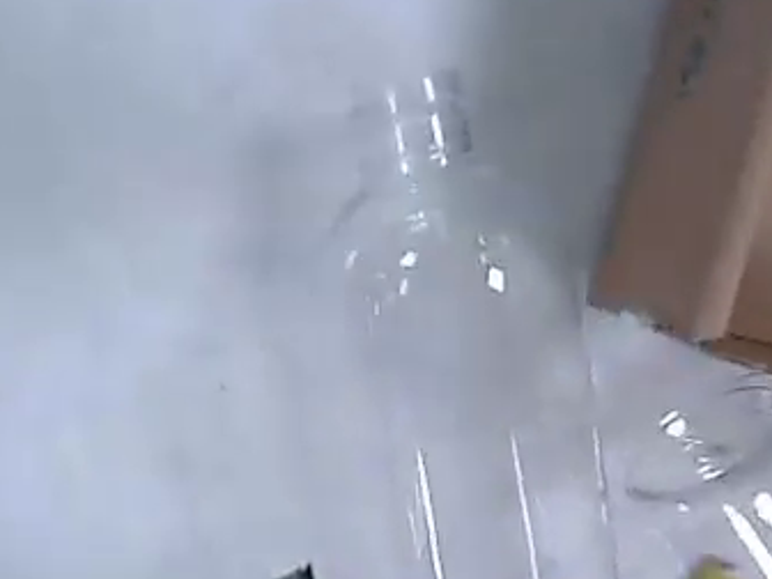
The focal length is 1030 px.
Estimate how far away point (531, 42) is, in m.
0.180
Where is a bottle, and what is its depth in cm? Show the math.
Pixel: (460, 309)
Edges: (392, 447), (594, 406)
Size in the image = sqrt((594 - 392)^2 + (447 - 406)^2) = 206 px
True size ≈ 3.9 cm
Depth = focal length * true size / size in the image = 1030 * 3.9 / 206 = 19.5 cm
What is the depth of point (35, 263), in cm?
18.1
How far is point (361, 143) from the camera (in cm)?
18.1
